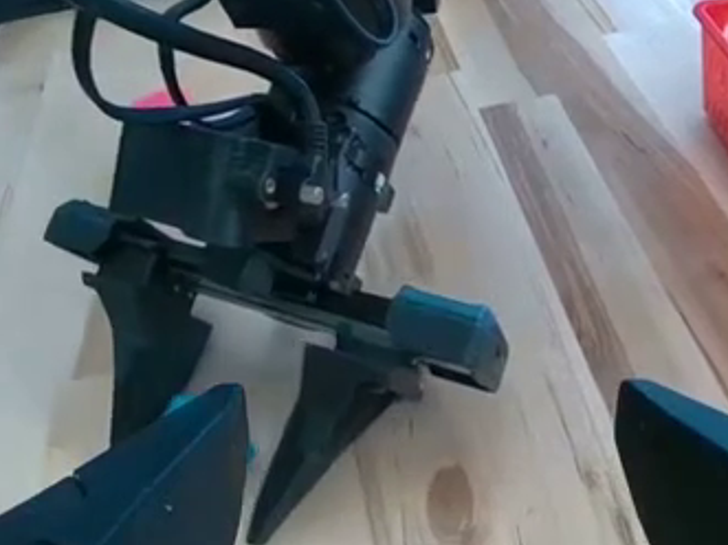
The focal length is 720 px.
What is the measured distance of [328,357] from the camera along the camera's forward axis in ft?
0.795

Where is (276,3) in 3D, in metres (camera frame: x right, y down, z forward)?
(-0.026, -0.080, 0.212)

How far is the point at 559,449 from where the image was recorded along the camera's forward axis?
10.19 inches

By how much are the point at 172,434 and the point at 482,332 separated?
0.506ft

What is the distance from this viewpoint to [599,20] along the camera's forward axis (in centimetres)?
44.2

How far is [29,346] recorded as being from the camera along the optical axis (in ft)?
1.072

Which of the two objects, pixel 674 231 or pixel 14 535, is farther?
pixel 674 231

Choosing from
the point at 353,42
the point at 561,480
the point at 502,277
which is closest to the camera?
the point at 353,42

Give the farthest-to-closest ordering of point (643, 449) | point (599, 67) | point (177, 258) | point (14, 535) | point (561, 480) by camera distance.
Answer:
point (599, 67), point (177, 258), point (561, 480), point (643, 449), point (14, 535)

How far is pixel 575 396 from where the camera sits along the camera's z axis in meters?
0.272

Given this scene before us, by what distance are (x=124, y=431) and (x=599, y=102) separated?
29.3cm

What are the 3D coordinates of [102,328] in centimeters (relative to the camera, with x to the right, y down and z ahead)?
(-12.0, 2.6, 32.9)

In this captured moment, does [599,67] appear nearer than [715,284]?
No

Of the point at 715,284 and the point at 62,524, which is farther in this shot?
the point at 715,284

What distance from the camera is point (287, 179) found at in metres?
0.211

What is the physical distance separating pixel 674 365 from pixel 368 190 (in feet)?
0.452

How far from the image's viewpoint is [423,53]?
280 mm

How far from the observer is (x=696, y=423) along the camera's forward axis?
8.7 cm

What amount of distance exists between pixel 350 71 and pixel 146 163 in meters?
0.075

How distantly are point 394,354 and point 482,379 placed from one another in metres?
0.030

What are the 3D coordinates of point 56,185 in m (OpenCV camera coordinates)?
(-0.173, -0.049, 0.404)

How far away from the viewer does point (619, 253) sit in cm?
31.6

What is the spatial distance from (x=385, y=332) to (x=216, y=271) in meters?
0.071
